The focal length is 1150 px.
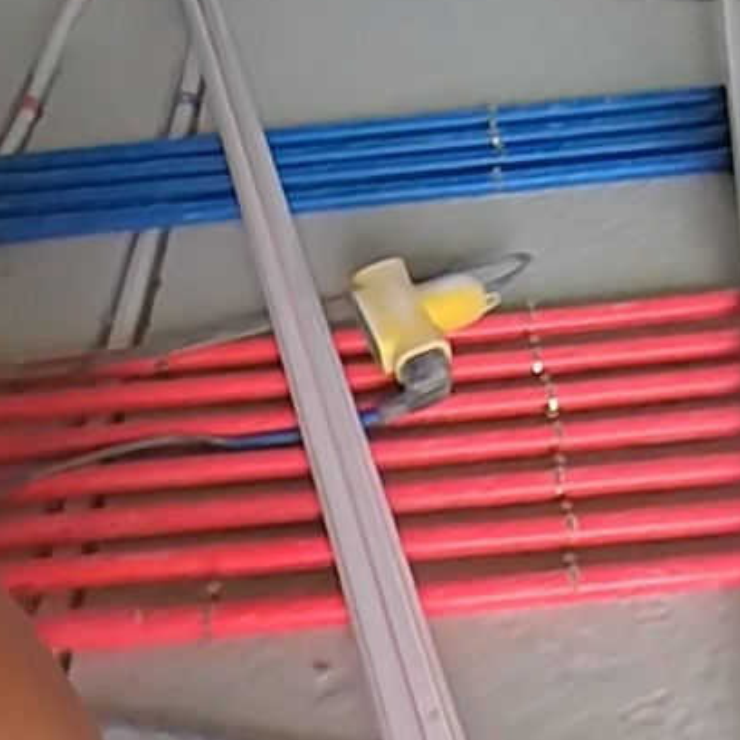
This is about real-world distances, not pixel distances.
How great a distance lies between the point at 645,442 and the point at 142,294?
0.468 m

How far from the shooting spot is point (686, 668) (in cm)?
64.5

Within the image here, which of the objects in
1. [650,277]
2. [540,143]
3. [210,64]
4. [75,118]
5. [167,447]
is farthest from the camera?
[75,118]

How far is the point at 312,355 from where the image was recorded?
852 millimetres

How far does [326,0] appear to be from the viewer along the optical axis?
1.532 metres

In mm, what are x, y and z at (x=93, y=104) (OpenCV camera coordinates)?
(-417, -401, 1733)

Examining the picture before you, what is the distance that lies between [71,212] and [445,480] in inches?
20.02

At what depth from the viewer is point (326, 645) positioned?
68.2 cm

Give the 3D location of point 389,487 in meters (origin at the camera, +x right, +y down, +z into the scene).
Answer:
(0.013, 0.076, 0.753)

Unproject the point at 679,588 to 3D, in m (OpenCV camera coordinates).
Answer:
(0.183, 0.130, 0.681)

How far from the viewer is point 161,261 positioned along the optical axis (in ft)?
3.372

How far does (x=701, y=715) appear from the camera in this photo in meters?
0.625

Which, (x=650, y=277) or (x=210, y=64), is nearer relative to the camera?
(x=650, y=277)

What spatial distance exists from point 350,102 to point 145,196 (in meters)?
0.526

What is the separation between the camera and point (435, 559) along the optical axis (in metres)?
0.714

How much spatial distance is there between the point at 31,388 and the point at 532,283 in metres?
0.395

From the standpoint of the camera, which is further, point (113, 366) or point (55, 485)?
point (113, 366)

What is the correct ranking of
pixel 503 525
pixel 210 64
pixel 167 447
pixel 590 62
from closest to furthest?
pixel 503 525 < pixel 167 447 < pixel 210 64 < pixel 590 62

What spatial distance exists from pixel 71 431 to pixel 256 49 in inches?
33.54

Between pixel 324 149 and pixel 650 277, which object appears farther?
pixel 324 149

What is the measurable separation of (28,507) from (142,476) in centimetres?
7.5

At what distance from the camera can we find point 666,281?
925mm

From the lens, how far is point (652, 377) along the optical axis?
810 millimetres
